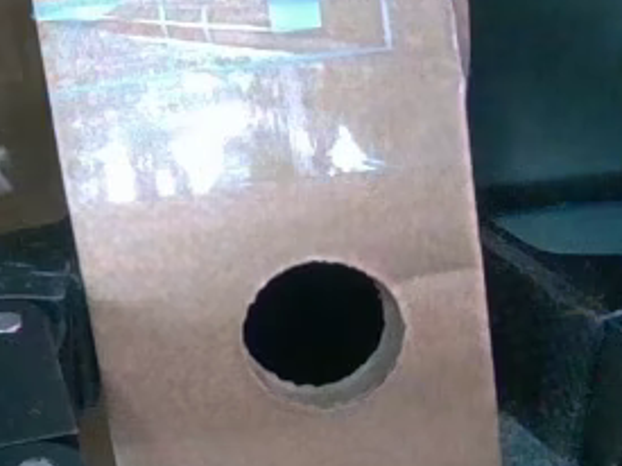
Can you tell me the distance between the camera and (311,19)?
0.126m

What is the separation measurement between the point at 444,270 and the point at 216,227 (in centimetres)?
3.1

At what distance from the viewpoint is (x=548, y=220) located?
0.994ft

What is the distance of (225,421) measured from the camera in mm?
138

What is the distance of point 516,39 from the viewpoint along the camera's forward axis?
292 millimetres

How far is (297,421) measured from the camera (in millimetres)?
138

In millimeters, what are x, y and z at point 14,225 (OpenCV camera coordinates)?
(-50, -1, 160)

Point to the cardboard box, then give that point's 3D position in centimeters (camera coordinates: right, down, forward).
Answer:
(245, 75), at (-0.9, -2.1, 12.7)

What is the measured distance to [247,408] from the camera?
0.451 feet

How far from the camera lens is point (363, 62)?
127 mm

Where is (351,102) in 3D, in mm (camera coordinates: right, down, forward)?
(5, -17, 128)

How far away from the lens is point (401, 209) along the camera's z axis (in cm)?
13.2
